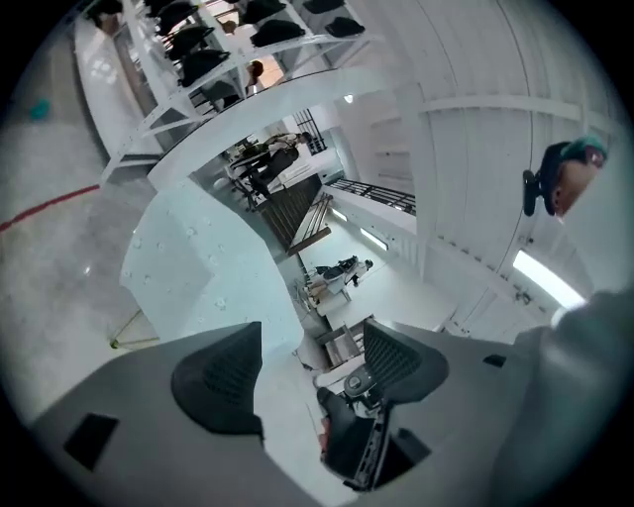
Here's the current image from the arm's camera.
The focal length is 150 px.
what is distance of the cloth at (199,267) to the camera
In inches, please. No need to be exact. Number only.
10
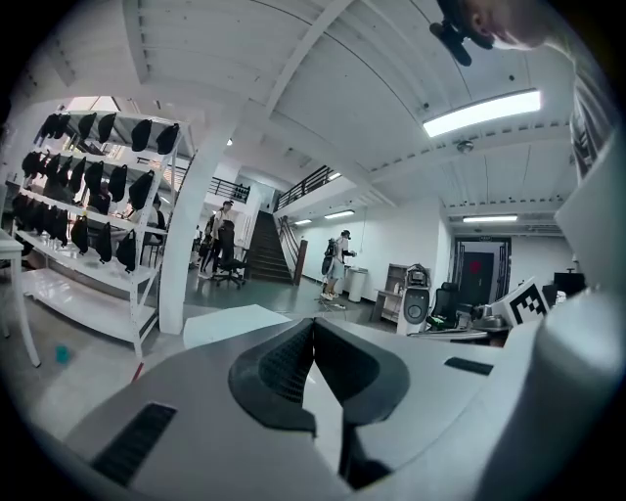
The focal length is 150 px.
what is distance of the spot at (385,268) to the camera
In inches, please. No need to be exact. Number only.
128
